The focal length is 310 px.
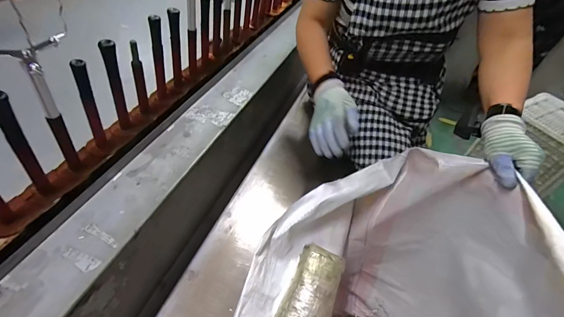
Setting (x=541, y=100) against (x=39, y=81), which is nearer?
(x=39, y=81)

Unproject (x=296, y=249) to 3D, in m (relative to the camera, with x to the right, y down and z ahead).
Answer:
(0.026, 0.179, 0.603)

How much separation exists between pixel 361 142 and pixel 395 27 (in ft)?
0.84

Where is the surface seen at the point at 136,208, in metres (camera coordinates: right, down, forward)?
(-0.202, 0.069, 0.409)

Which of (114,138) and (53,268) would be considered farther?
(114,138)

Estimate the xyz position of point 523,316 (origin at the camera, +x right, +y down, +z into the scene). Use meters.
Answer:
(0.396, 0.262, 0.536)

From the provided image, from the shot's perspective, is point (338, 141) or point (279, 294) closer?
point (279, 294)

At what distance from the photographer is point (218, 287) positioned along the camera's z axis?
528 mm

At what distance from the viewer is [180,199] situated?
0.48m

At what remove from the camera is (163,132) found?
527 millimetres

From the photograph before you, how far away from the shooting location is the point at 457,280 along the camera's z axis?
0.68 meters

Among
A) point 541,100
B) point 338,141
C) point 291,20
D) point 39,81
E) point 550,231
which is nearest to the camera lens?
point 39,81

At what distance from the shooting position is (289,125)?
0.88 m

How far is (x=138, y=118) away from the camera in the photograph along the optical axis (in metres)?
0.50

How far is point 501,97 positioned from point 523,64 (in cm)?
8.4

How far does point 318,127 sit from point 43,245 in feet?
1.61

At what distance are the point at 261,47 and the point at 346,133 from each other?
1.167 ft

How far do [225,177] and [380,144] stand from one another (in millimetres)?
370

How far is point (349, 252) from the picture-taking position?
2.433 ft

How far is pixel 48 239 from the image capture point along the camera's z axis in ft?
1.18

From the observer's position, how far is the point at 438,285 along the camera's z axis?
28.47 inches

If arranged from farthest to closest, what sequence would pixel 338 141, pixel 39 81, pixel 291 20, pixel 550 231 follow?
pixel 291 20
pixel 338 141
pixel 550 231
pixel 39 81

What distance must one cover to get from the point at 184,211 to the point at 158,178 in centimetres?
8.5
